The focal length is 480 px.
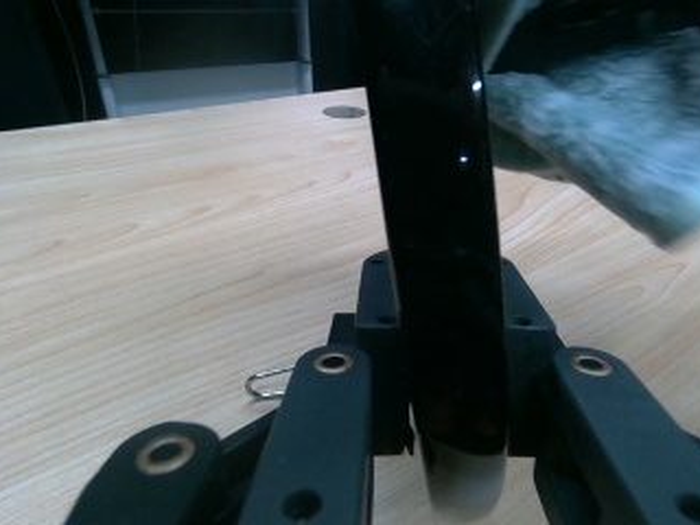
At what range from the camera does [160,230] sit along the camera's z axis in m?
0.317

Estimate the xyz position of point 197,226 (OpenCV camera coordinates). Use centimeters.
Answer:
(-10.0, -2.4, 32.3)

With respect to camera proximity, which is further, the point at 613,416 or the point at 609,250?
the point at 609,250

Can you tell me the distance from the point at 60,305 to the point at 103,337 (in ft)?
0.130

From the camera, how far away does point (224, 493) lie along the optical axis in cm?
6.2

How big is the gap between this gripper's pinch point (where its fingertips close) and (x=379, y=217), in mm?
230

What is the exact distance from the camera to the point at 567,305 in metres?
0.257

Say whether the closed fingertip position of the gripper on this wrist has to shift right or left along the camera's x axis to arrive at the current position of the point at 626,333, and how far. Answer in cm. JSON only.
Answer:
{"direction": "right", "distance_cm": 12.7}

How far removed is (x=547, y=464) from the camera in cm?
7.5

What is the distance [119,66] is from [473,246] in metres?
1.888

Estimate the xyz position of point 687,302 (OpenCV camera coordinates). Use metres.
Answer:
(0.197, 0.024, 0.260)

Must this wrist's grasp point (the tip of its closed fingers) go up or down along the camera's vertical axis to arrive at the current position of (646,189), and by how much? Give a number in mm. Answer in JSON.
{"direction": "up", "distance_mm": 24}

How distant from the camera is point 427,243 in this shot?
6.3cm

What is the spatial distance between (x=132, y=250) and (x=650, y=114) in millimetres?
278

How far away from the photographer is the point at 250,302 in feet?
0.845

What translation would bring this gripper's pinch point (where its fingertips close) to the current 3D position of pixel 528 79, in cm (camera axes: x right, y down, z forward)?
(2.7, -5.5, 0.6)

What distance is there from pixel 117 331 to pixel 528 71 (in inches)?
8.42

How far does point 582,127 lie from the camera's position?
0.359 ft

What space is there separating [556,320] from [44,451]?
23.6 cm

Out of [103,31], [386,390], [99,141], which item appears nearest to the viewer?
[386,390]

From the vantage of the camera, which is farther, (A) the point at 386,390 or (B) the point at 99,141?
(B) the point at 99,141

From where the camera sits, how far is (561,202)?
36.4 centimetres

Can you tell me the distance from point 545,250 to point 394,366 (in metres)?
0.258

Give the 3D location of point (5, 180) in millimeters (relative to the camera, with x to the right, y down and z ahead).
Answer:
(-255, -61, 373)

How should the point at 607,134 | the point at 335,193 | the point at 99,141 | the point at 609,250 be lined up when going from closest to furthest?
1. the point at 607,134
2. the point at 609,250
3. the point at 335,193
4. the point at 99,141

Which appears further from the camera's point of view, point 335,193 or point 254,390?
point 335,193

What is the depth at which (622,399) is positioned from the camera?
62 mm
